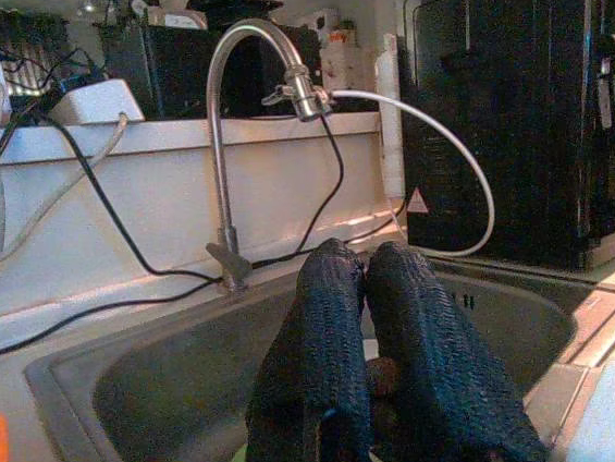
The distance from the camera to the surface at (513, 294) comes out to 53.7 cm.
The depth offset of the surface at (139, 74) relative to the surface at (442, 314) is 59.2 cm.
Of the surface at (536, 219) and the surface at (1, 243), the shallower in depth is the surface at (1, 243).
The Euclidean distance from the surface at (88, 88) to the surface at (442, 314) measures 51.5 cm.
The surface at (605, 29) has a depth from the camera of 51.6 cm.
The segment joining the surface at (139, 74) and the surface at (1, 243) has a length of 32.2 cm.
